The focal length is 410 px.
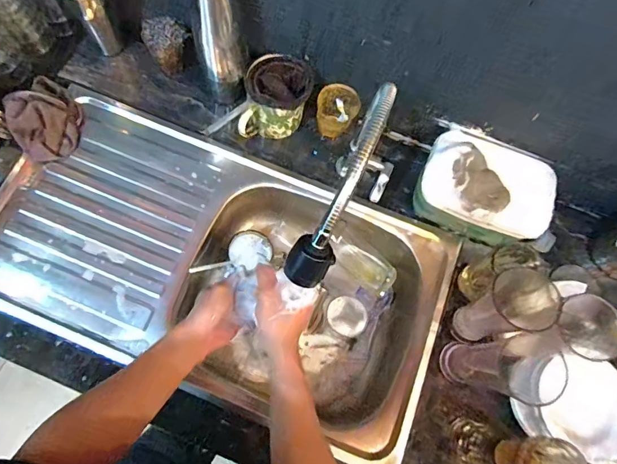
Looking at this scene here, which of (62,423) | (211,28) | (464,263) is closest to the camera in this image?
(62,423)

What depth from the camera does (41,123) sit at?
639 mm

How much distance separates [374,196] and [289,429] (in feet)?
1.261

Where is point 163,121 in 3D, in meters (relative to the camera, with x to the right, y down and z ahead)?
(-0.283, -0.214, 0.781)

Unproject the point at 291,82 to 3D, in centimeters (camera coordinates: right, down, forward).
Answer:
(-3.2, -25.6, 71.2)

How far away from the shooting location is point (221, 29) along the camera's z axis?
1.990 ft

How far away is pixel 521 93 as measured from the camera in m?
0.651

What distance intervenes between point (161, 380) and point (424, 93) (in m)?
0.589

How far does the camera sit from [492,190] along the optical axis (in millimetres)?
643

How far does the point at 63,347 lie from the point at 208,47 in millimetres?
511

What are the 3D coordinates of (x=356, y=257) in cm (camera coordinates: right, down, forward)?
(8.5, 4.6, 74.6)

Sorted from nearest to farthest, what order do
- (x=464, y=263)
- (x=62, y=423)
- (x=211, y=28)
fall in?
(x=62, y=423) < (x=211, y=28) < (x=464, y=263)

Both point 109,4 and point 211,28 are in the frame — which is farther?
point 109,4

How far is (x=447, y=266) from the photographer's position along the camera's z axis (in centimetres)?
70.7

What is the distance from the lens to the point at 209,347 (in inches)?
20.95

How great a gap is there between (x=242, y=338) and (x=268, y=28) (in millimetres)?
523

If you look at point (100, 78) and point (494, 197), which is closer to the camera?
point (494, 197)

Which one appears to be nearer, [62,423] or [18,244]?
[62,423]

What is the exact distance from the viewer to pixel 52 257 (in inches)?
23.70

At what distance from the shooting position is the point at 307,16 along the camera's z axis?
651mm

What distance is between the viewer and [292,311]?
0.499 m

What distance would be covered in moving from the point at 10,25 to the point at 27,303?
44.4cm

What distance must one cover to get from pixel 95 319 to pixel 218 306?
9.00 inches
